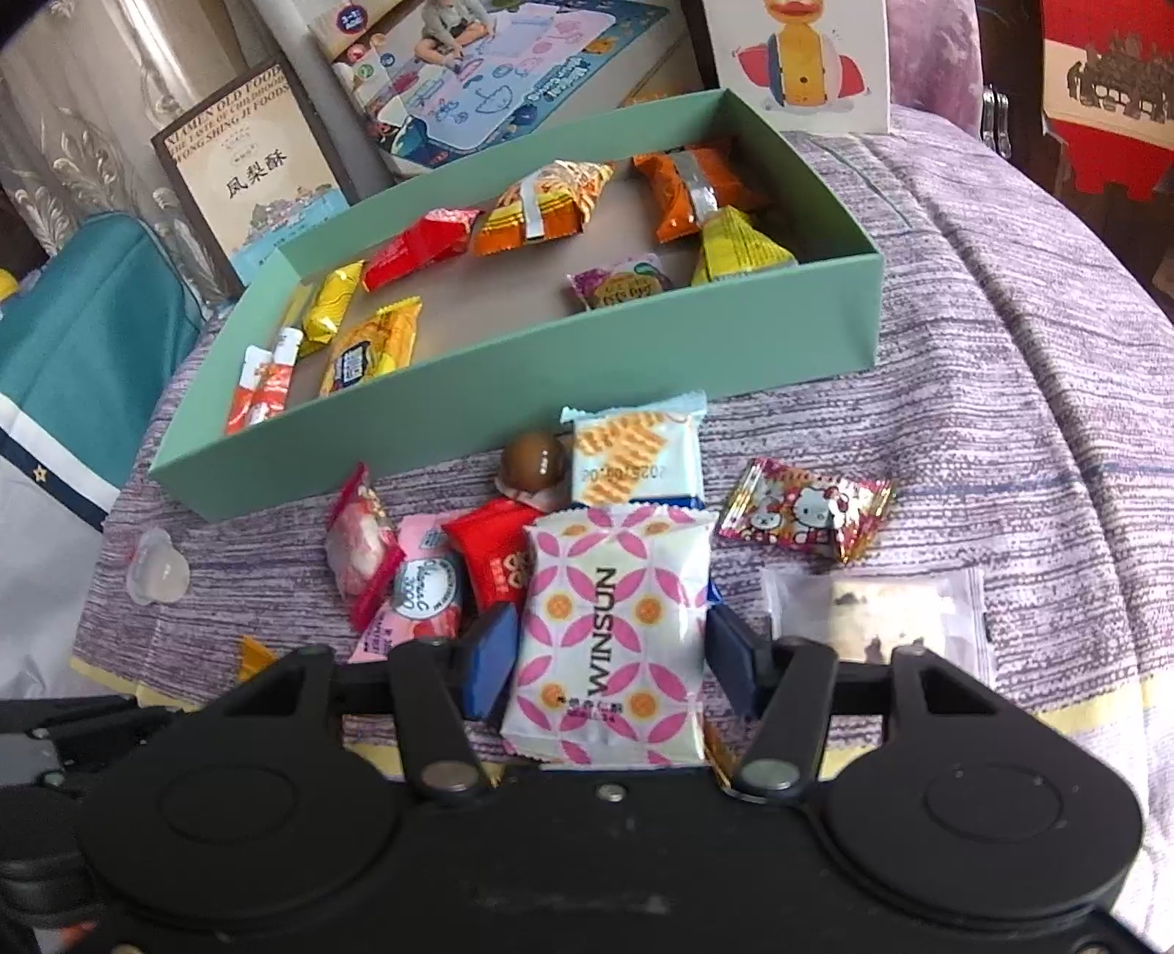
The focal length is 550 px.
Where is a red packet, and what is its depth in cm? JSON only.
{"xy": [496, 562], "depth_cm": 18.1}
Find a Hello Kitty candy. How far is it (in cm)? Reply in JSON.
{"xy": [804, 511], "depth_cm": 16.9}
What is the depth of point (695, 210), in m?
0.277
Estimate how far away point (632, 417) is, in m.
0.201
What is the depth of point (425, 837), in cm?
4.5
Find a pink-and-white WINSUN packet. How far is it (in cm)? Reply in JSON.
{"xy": [617, 588], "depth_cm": 13.9}
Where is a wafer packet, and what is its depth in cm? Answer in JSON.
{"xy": [635, 459], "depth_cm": 19.3}
